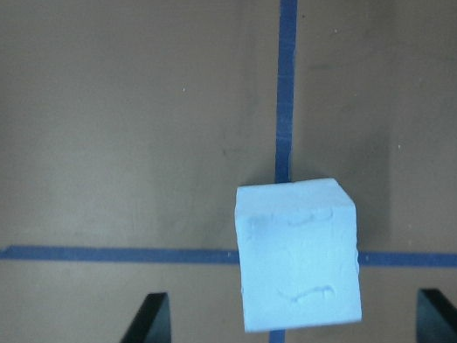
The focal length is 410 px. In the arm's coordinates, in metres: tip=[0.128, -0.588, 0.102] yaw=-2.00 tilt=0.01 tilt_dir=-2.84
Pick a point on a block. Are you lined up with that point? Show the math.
Block: at (297, 255)
Where the gripper would land: (284, 263)
Error right in the picture ≈ 0.006 m
Error up in the picture ≈ 0.004 m
Picture right, in the arm's axes = (cos(yaw), sin(yaw)) = (cos(-2.00), sin(-2.00)) = (-0.416, -0.909)
Picture up, in the arm's axes = (-sin(yaw), cos(yaw)) = (0.909, -0.416)
Move = error right × picture right + error up × picture up = 0.006 × (-0.416, -0.909) + 0.004 × (0.909, -0.416) = (0.001, -0.007) m
New position = tip + move = (0.128, -0.588) + (0.001, -0.007) = (0.129, -0.595) m
Length of the move = √(0.001² + (-0.007)²) = 0.007 m
Lined up (within 0.02 m)? 0.007 < 0.02, so yes
